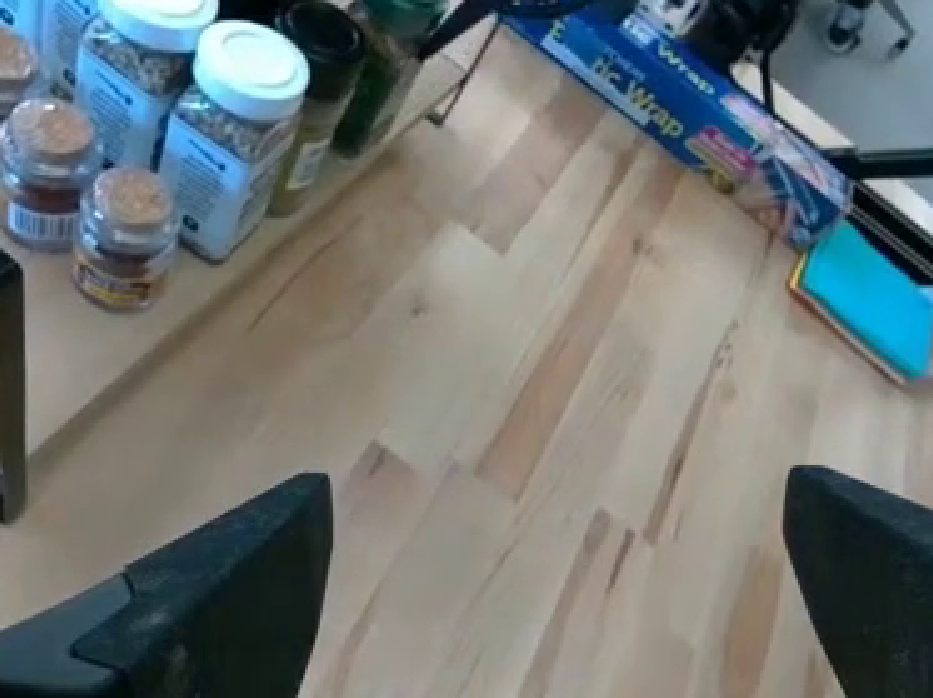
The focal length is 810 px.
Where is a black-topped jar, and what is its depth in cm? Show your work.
Location: (316, 26)
Endpoints: (314, 180), (321, 0)
Apparent span = √((321 - 314)² + (180 - 0)²) = 180 px
Physical span ≈ 8.8 cm
Distance = focal length × physical span / apparent span = 810 × 8.8 / 180 = 39.6 cm
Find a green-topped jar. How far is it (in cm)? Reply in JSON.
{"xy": [401, 3], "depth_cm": 39.0}
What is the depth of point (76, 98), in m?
0.364
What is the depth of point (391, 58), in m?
0.412
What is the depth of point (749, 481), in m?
0.557
